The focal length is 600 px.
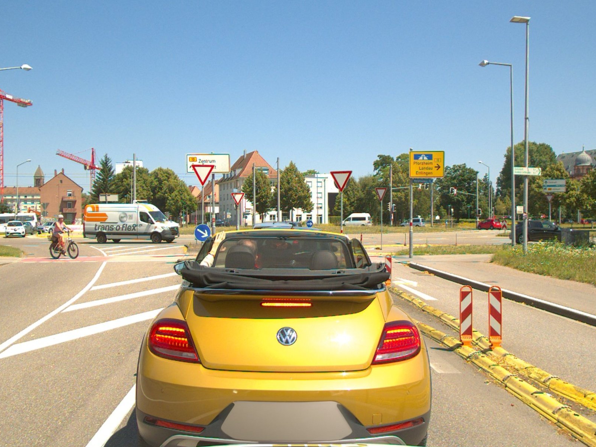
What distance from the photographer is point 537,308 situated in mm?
11186

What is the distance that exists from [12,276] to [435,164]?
668 inches

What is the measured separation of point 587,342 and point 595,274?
6815 millimetres

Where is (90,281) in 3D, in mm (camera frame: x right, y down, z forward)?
(-5640, 1491, 16252)

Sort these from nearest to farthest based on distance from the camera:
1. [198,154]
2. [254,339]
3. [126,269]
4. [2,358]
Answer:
1. [254,339]
2. [2,358]
3. [126,269]
4. [198,154]

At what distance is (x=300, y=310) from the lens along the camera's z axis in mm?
3445

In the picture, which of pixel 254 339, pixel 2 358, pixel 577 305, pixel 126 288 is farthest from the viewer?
pixel 126 288

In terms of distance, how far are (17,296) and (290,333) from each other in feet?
37.4

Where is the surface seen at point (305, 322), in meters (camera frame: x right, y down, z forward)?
(0.04, 0.53, 3.38)

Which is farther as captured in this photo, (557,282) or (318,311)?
(557,282)

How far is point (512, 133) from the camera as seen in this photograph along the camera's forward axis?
33041 millimetres

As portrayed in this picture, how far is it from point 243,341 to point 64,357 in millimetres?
4310

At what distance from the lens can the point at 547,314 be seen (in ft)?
33.9

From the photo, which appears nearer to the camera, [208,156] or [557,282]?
[557,282]

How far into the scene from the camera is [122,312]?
10.1 meters

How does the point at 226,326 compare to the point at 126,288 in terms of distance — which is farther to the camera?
the point at 126,288

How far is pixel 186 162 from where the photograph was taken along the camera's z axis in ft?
81.3

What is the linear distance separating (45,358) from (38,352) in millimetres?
531

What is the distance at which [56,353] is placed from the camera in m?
7.11

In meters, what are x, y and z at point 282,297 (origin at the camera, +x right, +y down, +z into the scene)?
(-0.09, 0.39, 3.34)

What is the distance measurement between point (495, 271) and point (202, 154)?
43.3ft

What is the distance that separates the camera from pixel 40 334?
8425 millimetres

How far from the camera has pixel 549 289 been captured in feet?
42.1
